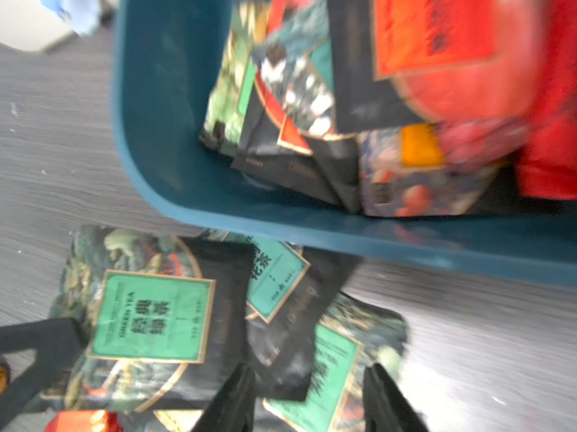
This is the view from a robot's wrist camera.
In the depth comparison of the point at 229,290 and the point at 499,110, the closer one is the point at 499,110.
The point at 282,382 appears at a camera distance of 14.0 cm.
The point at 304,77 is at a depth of 13.2 cm.
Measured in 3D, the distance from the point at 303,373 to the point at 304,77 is 13.6 cm.
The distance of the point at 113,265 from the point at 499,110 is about 18.5 cm.
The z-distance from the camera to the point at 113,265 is 14.5 cm.
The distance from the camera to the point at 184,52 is 16.1 cm.
